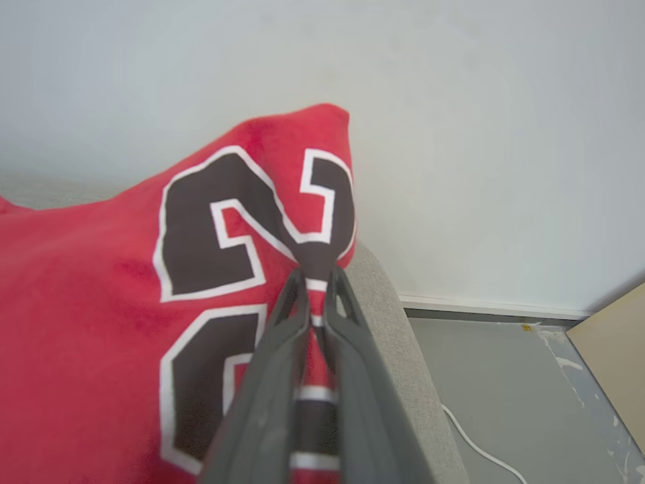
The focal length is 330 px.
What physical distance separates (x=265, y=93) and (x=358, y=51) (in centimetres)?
9.7

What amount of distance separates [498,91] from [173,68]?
34.5cm

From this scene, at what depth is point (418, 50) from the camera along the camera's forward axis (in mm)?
339

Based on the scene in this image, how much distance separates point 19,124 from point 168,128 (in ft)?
0.446

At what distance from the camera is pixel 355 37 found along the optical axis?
1.047 feet

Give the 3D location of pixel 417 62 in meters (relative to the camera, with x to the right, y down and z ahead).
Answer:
(0.098, -0.183, 0.344)

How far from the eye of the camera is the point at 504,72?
0.370m

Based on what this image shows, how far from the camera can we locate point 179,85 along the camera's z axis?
312 mm

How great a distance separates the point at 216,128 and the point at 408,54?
0.206 meters

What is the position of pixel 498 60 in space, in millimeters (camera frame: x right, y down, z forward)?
(190, -195, 360)

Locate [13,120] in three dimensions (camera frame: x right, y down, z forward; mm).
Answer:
(-288, -113, 311)

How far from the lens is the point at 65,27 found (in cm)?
27.4

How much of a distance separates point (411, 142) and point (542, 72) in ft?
0.536

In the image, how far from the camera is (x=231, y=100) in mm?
327

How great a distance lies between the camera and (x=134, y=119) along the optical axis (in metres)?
0.326

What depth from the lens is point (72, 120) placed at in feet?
1.049

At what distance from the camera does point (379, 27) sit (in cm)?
32.0

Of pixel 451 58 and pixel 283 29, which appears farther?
pixel 451 58

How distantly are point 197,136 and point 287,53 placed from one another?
0.120 m

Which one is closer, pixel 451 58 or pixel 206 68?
pixel 206 68

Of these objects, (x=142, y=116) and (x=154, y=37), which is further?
(x=142, y=116)
